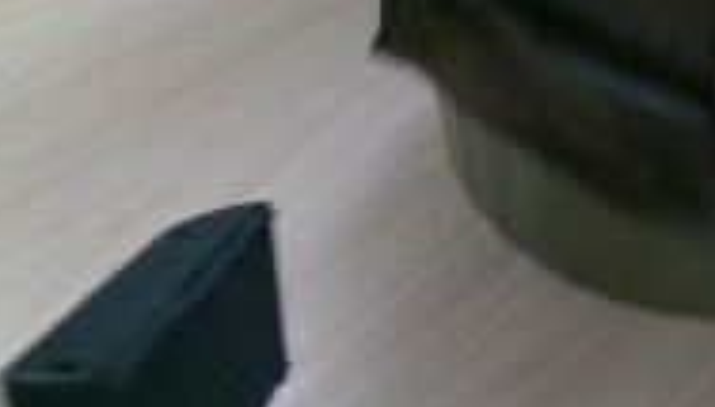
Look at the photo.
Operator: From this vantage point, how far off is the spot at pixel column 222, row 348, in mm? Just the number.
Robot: 88
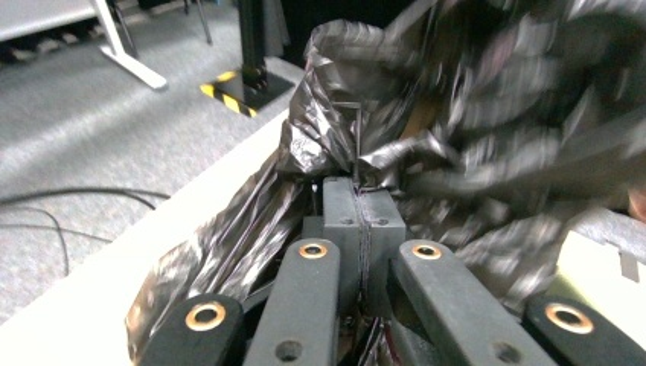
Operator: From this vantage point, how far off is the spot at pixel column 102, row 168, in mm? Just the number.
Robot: 1273
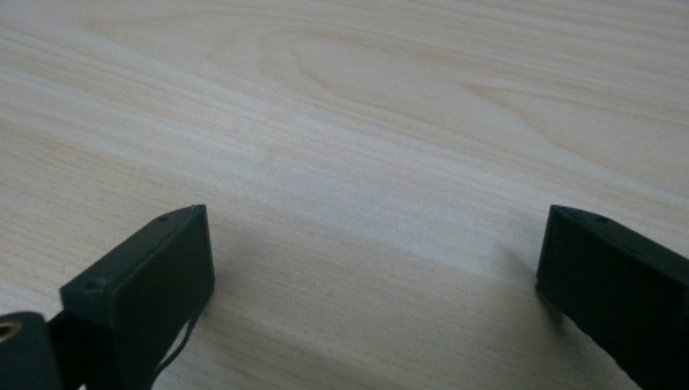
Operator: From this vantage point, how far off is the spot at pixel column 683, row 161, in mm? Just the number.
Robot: 116
